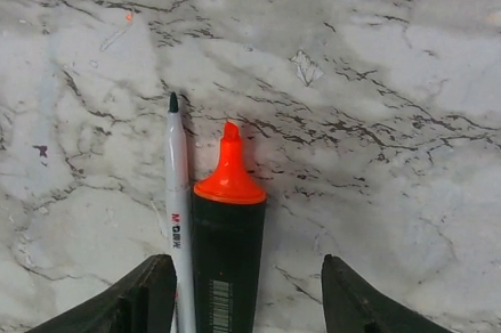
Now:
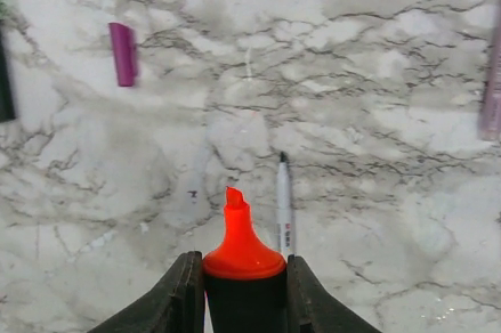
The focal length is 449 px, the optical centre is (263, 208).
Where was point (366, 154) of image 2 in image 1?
[326, 106]
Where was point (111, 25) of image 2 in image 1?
out of view
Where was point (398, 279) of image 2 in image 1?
hidden
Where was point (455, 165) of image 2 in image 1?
[476, 138]
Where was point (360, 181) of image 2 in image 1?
[311, 152]
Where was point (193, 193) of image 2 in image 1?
[41, 149]
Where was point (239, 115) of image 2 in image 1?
[104, 19]
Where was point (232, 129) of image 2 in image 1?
[94, 44]
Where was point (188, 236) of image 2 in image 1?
[43, 215]
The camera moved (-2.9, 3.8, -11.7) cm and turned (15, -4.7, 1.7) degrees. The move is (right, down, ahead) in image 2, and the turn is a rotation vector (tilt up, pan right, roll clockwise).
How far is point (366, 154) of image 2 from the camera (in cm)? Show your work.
Match in image 1: (326, 106)
Lens distortion: small
Without the rotation = (326, 106) rotated by (-15, 4.7, -1.7) degrees = (361, 222)
Shift in y = 222 - 154 = 68 px
Pixels from centre = 222 - 208 = 14 px
Depth = (focal length × move down - pixels from centre × move ahead) / shift = (449 × 3.8 - 14 × (-11.7)) / 68 = (1706.2 - (-163.8)) / 68 = 1870 / 68 = 27.5 cm
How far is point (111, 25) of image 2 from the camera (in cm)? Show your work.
Match in image 1: out of view, so can't triangulate
Depth ≈ 29.8 cm
